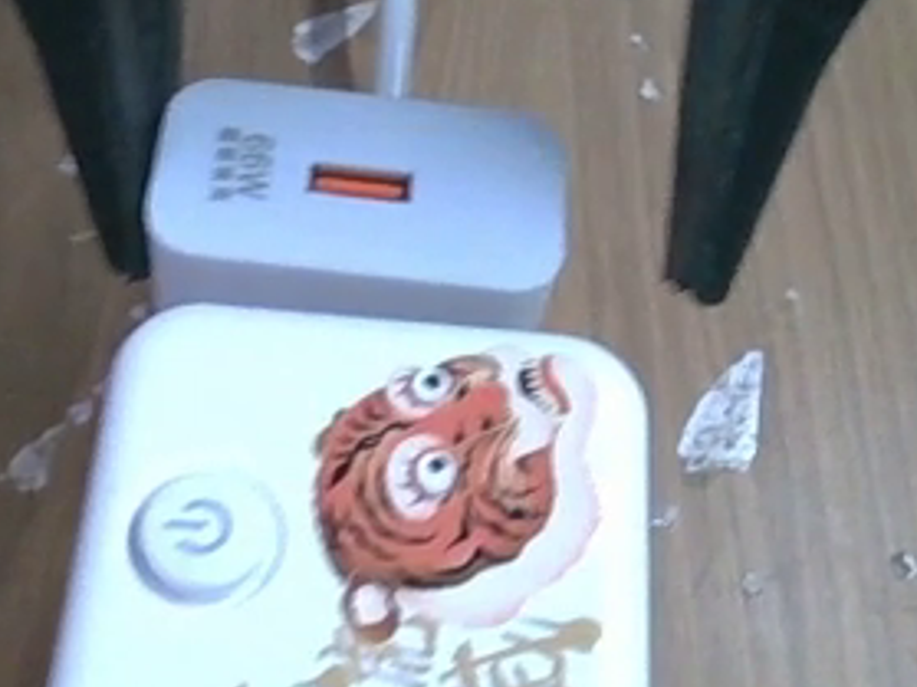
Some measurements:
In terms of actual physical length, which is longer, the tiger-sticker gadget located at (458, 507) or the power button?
The tiger-sticker gadget

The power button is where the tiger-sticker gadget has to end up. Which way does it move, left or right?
Left

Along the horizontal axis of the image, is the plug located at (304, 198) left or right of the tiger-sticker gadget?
Left

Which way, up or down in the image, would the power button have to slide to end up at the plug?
Up

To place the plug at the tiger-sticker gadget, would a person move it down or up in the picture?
Down

